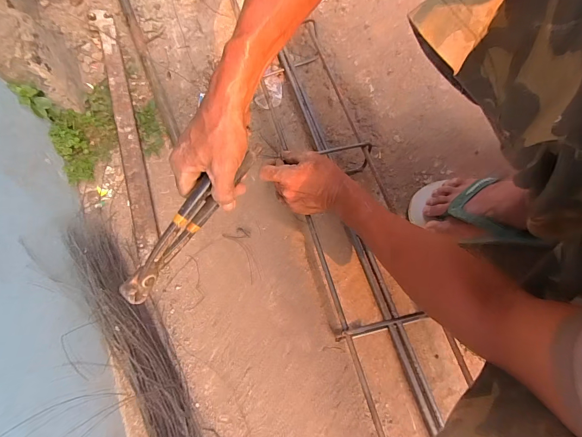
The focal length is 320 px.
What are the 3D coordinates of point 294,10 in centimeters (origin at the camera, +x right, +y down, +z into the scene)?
(0.3, -18.3, 27.7)

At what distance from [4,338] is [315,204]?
0.378 metres

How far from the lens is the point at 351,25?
672 millimetres

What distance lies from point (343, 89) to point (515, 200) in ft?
1.185

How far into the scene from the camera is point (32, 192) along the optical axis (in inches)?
17.08

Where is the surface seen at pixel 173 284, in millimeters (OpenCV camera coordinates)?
(-190, 106, 511)

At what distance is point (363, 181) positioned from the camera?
58.0 cm

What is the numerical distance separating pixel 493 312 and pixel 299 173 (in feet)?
0.878

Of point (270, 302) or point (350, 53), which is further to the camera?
point (350, 53)

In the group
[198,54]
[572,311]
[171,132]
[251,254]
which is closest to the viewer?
[572,311]

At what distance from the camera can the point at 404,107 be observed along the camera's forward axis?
0.595 m

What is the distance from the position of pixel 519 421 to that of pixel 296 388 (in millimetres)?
281

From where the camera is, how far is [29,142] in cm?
46.4

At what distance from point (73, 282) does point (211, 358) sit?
0.713 ft

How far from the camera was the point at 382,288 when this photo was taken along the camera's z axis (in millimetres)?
507

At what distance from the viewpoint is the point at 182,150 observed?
31.0cm

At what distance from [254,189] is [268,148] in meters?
0.090

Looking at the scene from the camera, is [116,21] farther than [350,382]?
Yes

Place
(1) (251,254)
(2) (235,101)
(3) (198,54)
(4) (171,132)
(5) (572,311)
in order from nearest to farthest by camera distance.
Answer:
(5) (572,311) < (2) (235,101) < (1) (251,254) < (4) (171,132) < (3) (198,54)

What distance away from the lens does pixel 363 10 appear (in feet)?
2.259

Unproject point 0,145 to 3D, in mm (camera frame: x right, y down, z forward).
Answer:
(-374, -94, 405)

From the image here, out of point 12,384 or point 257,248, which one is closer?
point 12,384

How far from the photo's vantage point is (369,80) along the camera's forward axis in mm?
620
